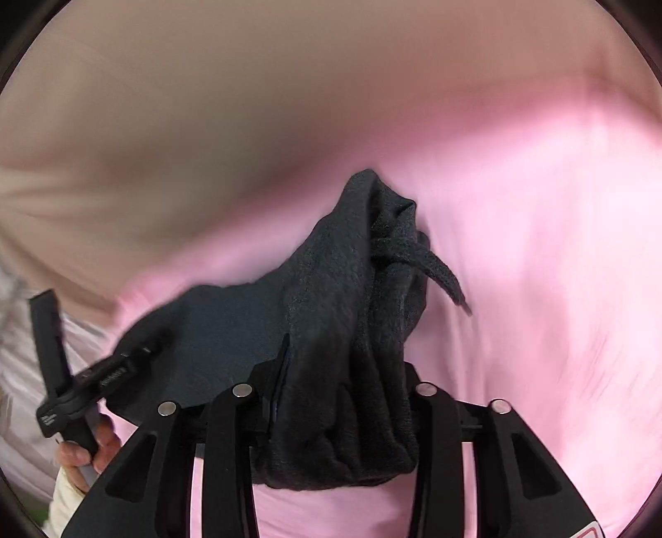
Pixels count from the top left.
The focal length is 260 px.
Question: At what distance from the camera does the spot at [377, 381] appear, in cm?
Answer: 7.8

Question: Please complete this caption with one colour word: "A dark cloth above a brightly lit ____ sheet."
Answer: Pink

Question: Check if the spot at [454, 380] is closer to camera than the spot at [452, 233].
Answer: yep

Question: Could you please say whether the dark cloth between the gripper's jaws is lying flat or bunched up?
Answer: The dark cloth is bunched up between the jaws.

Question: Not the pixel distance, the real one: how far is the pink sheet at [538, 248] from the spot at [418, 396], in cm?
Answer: 16.5

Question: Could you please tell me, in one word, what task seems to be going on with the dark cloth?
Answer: Folding

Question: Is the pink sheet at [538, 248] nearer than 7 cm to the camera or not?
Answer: nope

